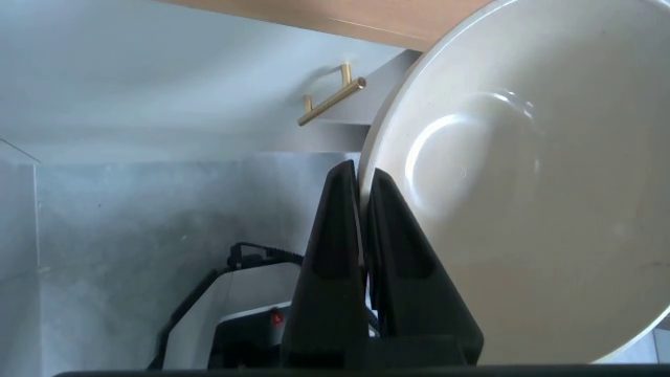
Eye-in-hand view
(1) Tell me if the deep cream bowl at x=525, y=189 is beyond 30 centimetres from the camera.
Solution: no
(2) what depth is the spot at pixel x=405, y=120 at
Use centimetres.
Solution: 13.7 centimetres
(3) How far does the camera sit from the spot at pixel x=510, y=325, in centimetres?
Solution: 14.5 centimetres
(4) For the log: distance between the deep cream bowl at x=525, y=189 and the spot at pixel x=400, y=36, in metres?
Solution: 0.134 metres
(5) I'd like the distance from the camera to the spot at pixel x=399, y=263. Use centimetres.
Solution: 8.2 centimetres
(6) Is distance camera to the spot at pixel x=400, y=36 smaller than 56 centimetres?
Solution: yes
